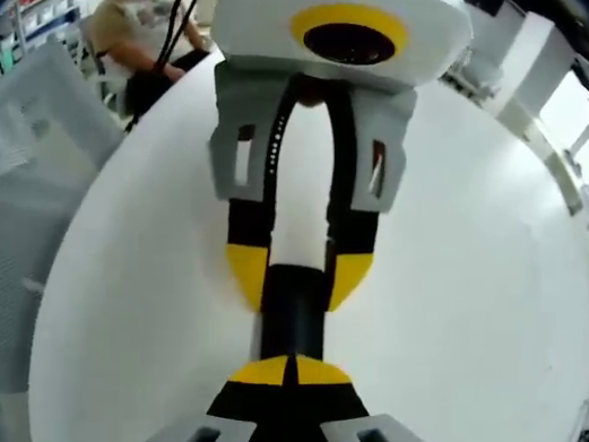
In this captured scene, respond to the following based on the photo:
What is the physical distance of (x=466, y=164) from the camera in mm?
287

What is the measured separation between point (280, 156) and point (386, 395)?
0.710 ft

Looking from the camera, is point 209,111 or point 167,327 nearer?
point 167,327

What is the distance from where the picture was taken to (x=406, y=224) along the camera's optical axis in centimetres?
20.3

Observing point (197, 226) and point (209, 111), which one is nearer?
point (197, 226)

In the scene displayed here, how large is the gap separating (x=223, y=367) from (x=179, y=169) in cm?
16.5

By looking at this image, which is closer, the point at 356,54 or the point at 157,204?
the point at 356,54

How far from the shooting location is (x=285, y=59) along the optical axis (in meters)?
0.071

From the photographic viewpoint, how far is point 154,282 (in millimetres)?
141

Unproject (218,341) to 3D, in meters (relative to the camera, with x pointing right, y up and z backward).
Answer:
(-0.047, -0.075, -0.131)

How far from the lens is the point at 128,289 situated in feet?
0.440

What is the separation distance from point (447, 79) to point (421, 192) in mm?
2598

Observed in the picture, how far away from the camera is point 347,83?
0.295 feet

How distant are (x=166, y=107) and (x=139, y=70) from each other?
0.698 meters

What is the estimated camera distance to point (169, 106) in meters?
0.237

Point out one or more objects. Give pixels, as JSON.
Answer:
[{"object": "person", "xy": [139, 29]}]

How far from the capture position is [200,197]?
0.181m

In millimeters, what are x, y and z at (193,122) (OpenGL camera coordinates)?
(-106, 108, -226)
